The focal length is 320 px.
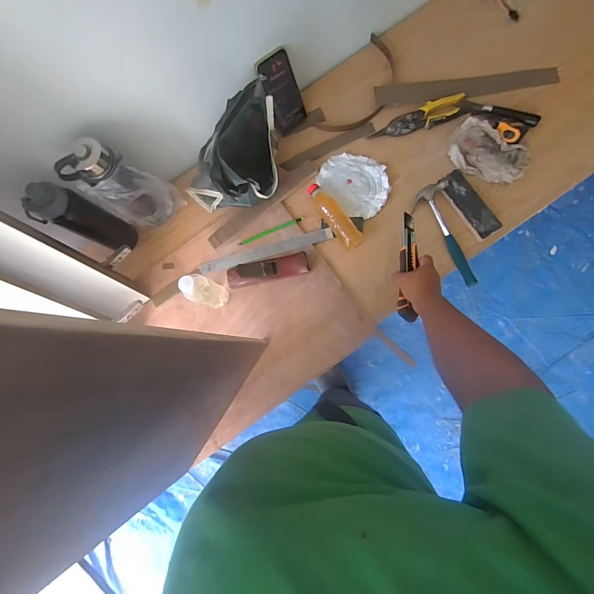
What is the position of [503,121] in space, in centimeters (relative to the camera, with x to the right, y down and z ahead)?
(47.7, -40.4, 73.5)

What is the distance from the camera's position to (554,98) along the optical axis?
77.5 cm

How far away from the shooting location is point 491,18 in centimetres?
81.0

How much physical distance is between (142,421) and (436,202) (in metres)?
0.738

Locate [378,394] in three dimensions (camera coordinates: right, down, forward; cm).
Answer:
(33.6, 39.8, 131.0)

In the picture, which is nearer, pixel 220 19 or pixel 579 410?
pixel 220 19

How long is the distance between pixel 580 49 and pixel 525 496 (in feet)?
3.605

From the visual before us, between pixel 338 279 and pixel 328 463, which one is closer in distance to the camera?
pixel 328 463

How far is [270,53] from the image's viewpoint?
0.688m

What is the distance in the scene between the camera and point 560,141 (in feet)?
2.437

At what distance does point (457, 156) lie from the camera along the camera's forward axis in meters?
0.763

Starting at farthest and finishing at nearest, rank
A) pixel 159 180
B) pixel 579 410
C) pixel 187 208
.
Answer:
1. pixel 579 410
2. pixel 187 208
3. pixel 159 180

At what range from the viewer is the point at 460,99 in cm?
76.4

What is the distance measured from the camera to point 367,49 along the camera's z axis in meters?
0.825

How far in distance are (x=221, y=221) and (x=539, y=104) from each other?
83.2 centimetres

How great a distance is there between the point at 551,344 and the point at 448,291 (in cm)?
42.4

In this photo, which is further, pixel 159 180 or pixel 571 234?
pixel 571 234

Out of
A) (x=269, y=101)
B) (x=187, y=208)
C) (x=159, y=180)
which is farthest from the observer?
(x=187, y=208)

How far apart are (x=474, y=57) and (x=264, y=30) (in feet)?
1.778

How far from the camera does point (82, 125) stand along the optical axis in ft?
2.013

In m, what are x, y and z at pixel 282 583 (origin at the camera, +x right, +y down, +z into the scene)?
(-0.009, 0.172, 0.192)

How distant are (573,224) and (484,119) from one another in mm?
915

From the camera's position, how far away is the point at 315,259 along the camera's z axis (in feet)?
2.492
